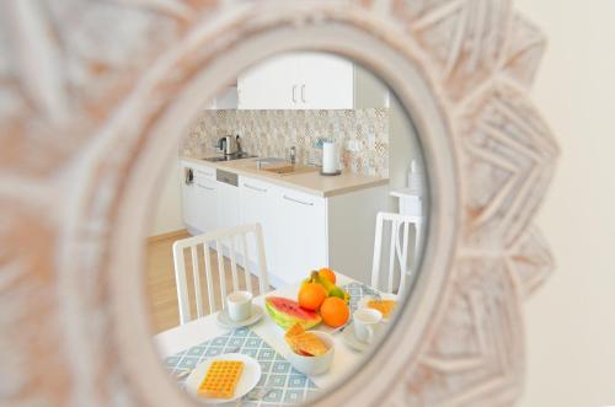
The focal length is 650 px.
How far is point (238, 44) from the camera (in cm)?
101.5
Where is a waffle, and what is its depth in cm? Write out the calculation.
Location: (220, 379)
Edge pixels: (203, 396), (242, 362)
Span in the image = sqrt((242 - 203)^2 + (396 - 362)^2) = 52 px
Real span ≈ 14.6 cm
Depth = focal length * real span / span in the image = 650 * 14.6 / 52 = 182.5 cm
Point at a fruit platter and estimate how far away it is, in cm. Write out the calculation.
Location: (313, 304)
Edge pixels: (269, 314), (349, 295)
Span in the image = sqrt((349 - 269)^2 + (314 - 295)^2) = 82 px
Real span ≈ 27.3 cm
Depth = focal length * real span / span in the image = 650 * 27.3 / 82 = 216.4 cm
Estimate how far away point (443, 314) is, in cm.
119.3
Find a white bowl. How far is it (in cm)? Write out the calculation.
Location: (314, 360)
Edge pixels: (297, 369), (332, 344)
Span in the image = sqrt((332 - 297)^2 + (369 - 344)^2) = 43 px
Real span ≈ 12.3 cm
Depth = focal length * real span / span in the image = 650 * 12.3 / 43 = 185.9 cm
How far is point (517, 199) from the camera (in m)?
1.247
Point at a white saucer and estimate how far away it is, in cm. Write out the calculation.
Location: (239, 324)
Edge pixels: (218, 322), (262, 314)
Span in the image = sqrt((262 - 218)^2 + (322 - 314)^2) = 45 px
Real span ≈ 15.1 cm
Depth = focal length * real span / span in the image = 650 * 15.1 / 45 = 218.1 cm
